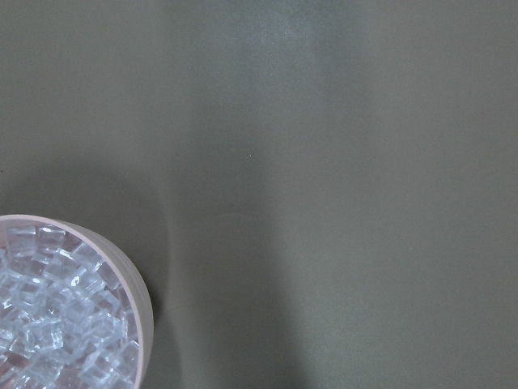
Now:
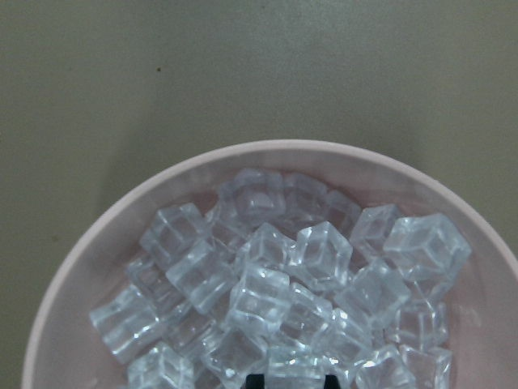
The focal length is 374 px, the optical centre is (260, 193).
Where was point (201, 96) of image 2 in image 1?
[25, 182]
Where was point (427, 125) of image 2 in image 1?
[155, 174]
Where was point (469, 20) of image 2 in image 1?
[168, 106]
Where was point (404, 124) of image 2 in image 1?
[141, 176]
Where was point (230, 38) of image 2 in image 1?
[35, 145]
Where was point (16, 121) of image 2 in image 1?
out of view
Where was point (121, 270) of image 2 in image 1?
out of view
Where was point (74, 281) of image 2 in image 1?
out of view
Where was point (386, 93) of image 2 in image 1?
[127, 160]
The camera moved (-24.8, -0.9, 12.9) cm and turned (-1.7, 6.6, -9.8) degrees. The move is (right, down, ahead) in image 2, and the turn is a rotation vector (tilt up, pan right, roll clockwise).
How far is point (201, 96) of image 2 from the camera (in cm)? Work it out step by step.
Match in image 1: (25, 182)
Lens distortion: small
Corrected for the turn = (25, 182) rotated by (1.7, -6.6, 9.8) degrees = (-34, 122)
Parallax in x = -34 - 201 = -235 px
Pixels from centre = -34 - 260 = -294 px
Depth = (focal length * move right - pixels from centre * move ahead) / parallax = (374 * (-24.8) - (-294) * 12.9) / (-235) = (-9275.2 - (-3792.6)) / (-235) = -5482.6 / (-235) = 23.3 cm
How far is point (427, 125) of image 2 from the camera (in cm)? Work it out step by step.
Match in image 1: (155, 174)
Lens distortion: small
Corrected for the turn = (155, 174) rotated by (1.7, -6.6, 9.8) degrees = (113, 140)
Parallax in x = 113 - 427 = -314 px
Pixels from centre = 113 - 260 = -147 px
Depth = (focal length * move right - pixels from centre * move ahead) / parallax = (374 * (-24.8) - (-147) * 12.9) / (-314) = (-9275.2 - (-1896.3)) / (-314) = -7378.9 / (-314) = 23.5 cm
